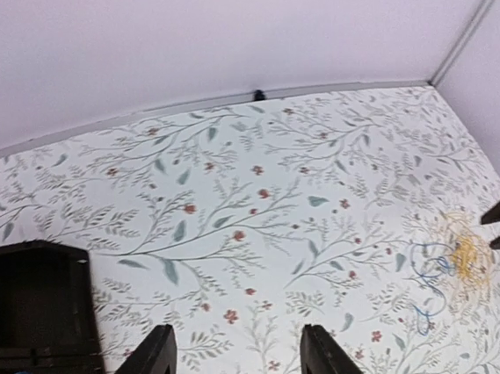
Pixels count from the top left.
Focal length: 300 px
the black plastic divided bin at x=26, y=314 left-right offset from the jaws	left: 26.2cm
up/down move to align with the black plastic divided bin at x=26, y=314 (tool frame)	down: 17.7cm
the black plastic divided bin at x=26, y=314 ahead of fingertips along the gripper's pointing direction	12.5cm
